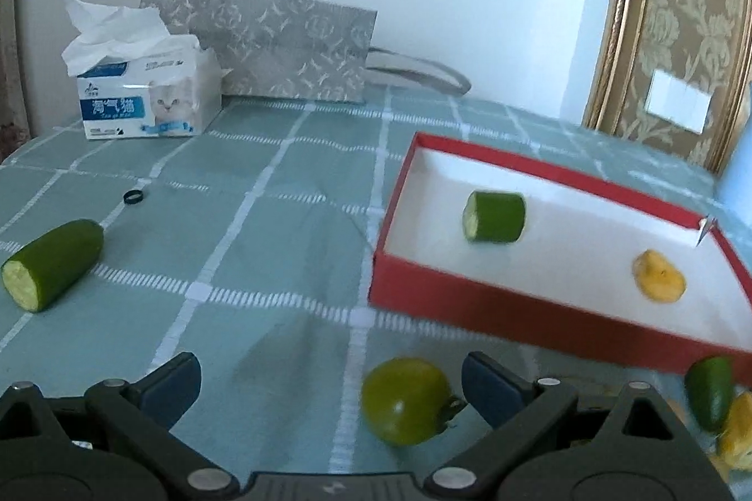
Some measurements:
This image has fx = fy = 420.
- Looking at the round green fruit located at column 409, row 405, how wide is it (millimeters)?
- approx. 34 mm
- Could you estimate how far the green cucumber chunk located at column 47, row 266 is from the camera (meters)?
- approx. 0.181 m
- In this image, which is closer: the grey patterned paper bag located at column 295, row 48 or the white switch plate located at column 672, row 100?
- the grey patterned paper bag
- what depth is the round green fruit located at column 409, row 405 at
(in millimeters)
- approx. 139 mm
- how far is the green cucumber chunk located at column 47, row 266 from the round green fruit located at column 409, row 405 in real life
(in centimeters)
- approx. 18.7 cm
